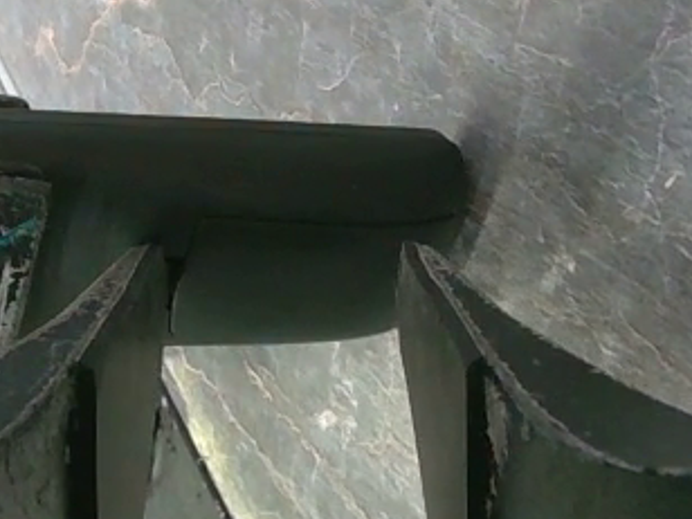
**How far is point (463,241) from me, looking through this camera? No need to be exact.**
19 cm

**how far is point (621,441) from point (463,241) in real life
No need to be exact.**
12 cm

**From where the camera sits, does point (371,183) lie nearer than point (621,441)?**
no

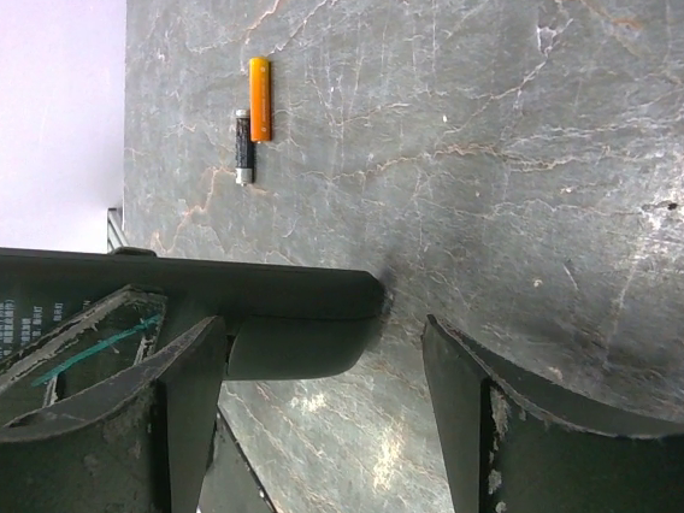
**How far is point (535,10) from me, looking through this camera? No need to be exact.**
13 cm

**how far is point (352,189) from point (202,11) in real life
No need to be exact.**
21 cm

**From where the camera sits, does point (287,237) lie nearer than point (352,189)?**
no

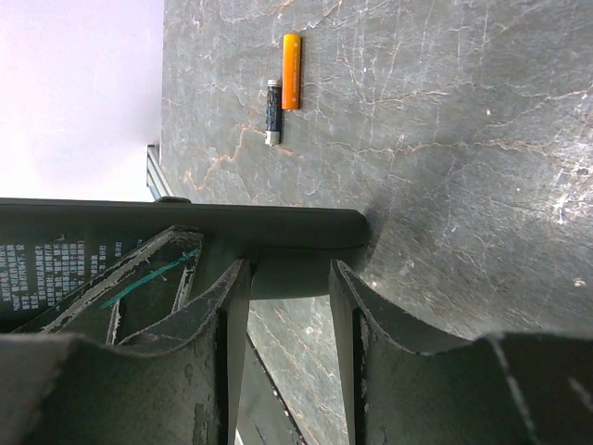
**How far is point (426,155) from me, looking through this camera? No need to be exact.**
15 cm

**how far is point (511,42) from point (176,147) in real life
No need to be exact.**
42 cm

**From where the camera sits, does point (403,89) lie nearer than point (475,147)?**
no

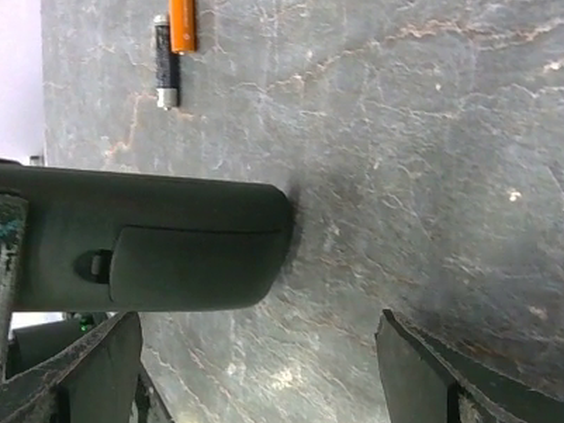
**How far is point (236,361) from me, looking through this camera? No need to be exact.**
24 cm

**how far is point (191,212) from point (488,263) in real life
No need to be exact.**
9 cm

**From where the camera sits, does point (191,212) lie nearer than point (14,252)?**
no

